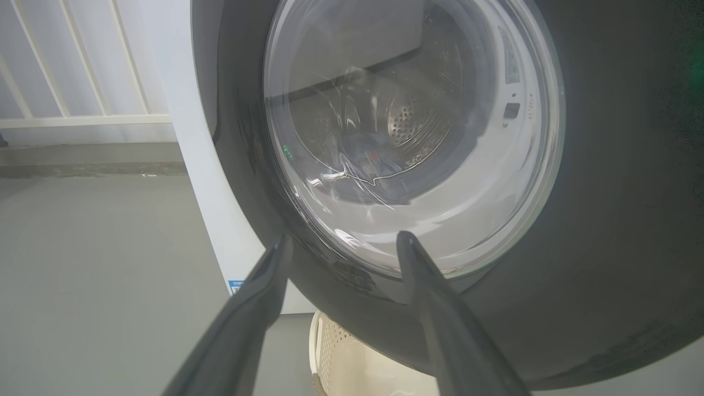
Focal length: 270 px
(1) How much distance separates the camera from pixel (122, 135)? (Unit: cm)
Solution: 98.6
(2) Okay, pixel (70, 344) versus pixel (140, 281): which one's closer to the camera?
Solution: pixel (70, 344)
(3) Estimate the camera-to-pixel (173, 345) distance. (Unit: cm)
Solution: 52.7
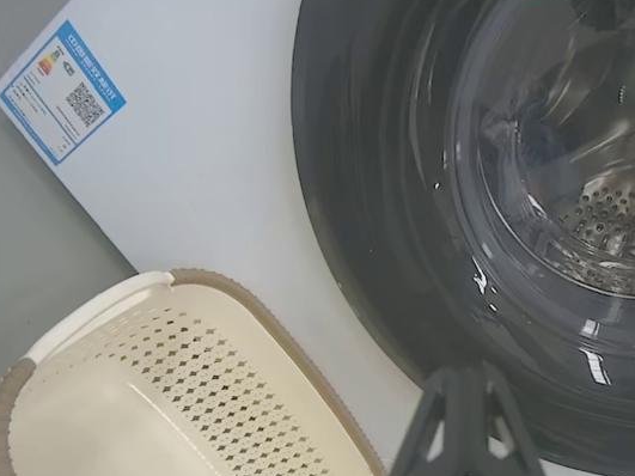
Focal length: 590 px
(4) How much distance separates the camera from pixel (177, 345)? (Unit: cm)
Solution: 56.6
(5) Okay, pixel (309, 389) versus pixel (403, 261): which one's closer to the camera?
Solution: pixel (403, 261)
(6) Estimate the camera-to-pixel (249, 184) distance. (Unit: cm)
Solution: 53.0
